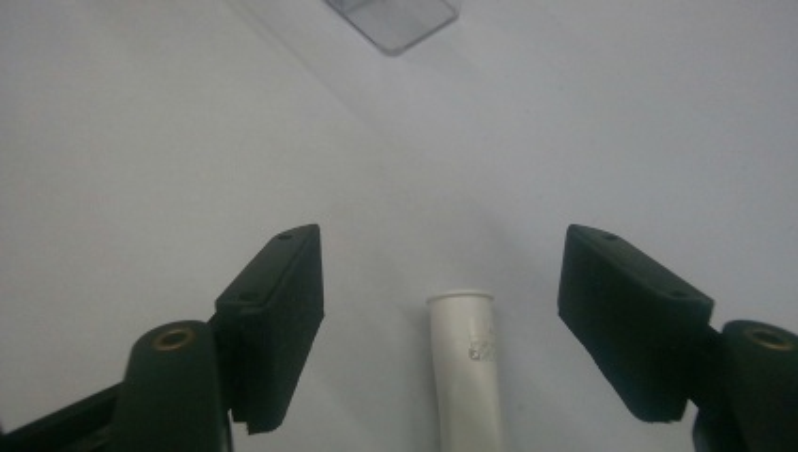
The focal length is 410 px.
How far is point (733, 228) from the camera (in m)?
0.198
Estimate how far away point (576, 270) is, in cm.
9.4
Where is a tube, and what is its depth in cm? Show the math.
Position in the image: (467, 368)
Endpoints: (434, 374), (497, 369)
Span in pixels = √((497 − 434)² + (374 − 369)²) = 63 px
Real span ≈ 2.3 cm
Distance = focal length × real span ÷ span in pixels = 410 × 2.3 ÷ 63 = 15.0 cm
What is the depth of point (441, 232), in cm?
18.8
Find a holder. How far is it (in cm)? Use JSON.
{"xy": [396, 21], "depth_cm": 24.2}
